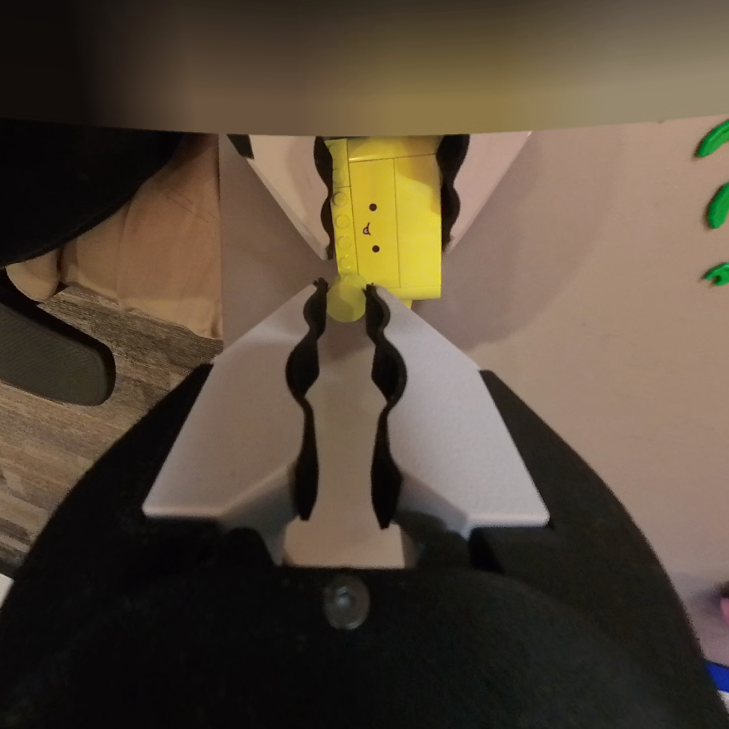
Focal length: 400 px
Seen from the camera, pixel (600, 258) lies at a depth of 17 centimetres.
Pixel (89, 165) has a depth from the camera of 19 centimetres.
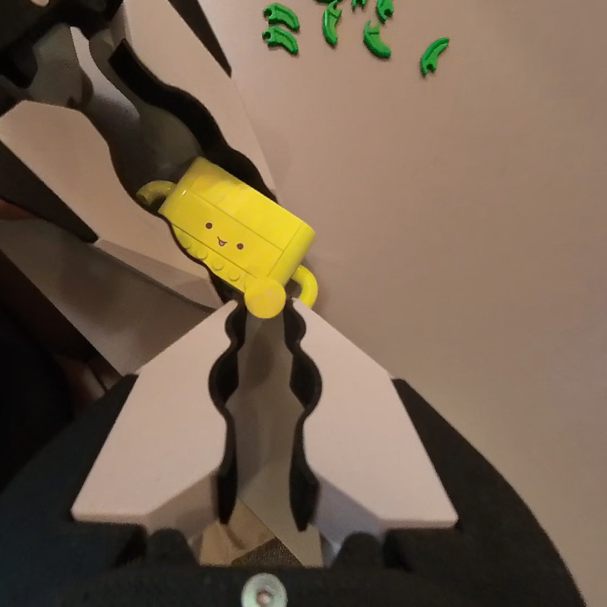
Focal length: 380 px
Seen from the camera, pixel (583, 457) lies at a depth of 21 centimetres.
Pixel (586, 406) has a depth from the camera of 21 centimetres.
